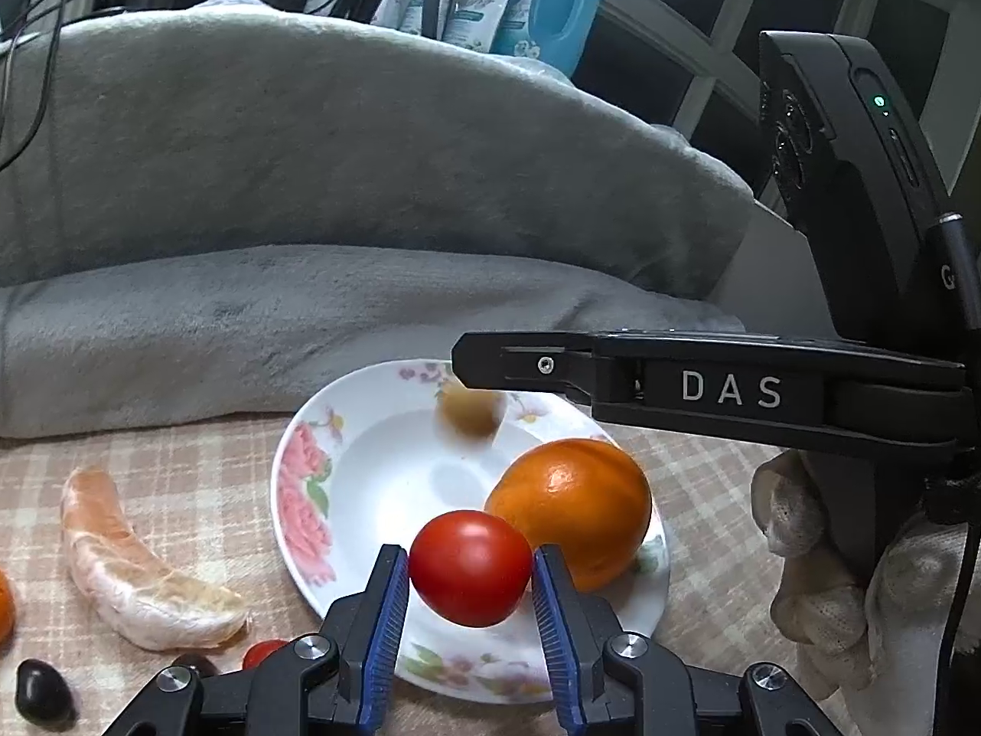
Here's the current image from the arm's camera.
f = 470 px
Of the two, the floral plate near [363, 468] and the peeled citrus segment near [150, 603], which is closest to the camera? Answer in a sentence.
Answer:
Between the floral plate near [363, 468] and the peeled citrus segment near [150, 603], the one more in the foreground is the peeled citrus segment.
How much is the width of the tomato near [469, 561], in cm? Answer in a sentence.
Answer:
In reality, the tomato near [469, 561] is 3.0 cm wide.
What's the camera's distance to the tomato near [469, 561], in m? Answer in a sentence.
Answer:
The range from the camera to the tomato near [469, 561] is 0.111 m.
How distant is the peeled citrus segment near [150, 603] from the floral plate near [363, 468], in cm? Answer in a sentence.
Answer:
The real-world distance between the floral plate near [363, 468] and the peeled citrus segment near [150, 603] is approximately 11.2 cm.
